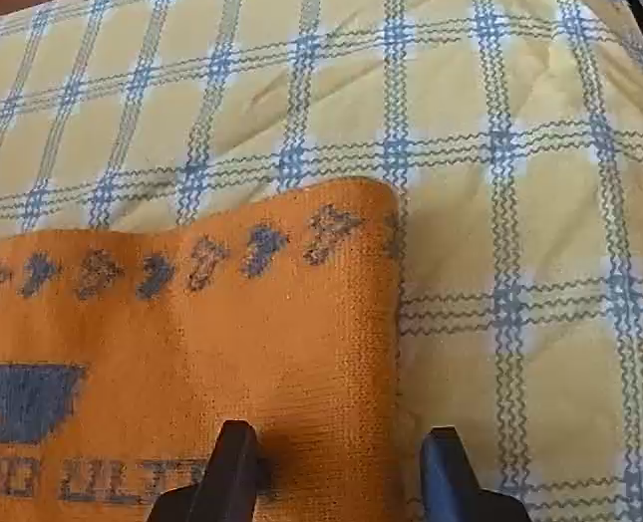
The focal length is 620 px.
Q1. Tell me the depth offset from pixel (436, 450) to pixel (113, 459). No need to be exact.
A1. Pixel (113, 459) is farther by 3 centimetres.

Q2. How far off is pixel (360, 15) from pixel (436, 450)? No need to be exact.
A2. ~14 centimetres

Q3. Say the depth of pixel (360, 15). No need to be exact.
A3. It's 19 centimetres away.

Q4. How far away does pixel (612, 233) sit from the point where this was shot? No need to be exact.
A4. Roughly 14 centimetres from the viewpoint.

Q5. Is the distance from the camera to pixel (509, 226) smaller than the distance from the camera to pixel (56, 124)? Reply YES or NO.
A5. YES

